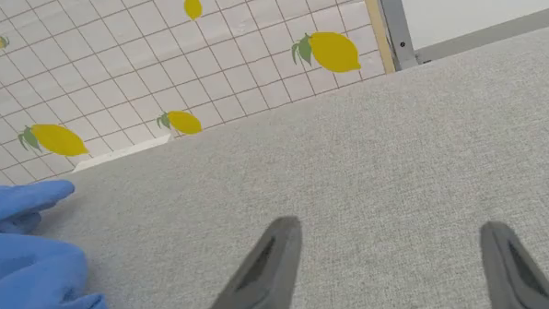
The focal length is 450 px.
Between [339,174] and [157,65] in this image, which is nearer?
[339,174]

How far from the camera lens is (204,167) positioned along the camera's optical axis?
1.131 feet

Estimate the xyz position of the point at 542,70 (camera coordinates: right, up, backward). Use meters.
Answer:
(0.179, 0.058, -0.282)

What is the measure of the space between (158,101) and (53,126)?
0.718ft

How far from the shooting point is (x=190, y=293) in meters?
0.232

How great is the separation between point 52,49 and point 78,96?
0.303 ft

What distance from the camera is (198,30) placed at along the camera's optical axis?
855 millimetres

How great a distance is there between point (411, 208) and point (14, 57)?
2.920 ft

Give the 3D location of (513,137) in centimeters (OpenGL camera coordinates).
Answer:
(13.1, 1.0, -23.1)

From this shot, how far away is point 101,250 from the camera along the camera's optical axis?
300 millimetres

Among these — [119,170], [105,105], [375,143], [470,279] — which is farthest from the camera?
[105,105]

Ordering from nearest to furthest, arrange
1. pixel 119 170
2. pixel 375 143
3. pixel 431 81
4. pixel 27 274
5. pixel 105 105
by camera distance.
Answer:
pixel 27 274, pixel 375 143, pixel 431 81, pixel 119 170, pixel 105 105

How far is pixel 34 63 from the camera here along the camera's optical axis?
919mm

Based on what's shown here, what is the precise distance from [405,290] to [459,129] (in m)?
0.118

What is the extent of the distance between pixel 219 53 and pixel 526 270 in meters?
0.828

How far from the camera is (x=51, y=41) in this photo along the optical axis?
0.894m

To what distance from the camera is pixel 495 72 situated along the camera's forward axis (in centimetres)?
30.3

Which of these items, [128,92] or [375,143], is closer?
[375,143]

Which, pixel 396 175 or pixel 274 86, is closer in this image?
pixel 396 175

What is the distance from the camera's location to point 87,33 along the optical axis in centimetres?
87.9

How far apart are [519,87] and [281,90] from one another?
0.645m

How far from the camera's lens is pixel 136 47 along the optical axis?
2.899 ft

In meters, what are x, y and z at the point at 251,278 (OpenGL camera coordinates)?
(-0.004, -0.023, -0.087)
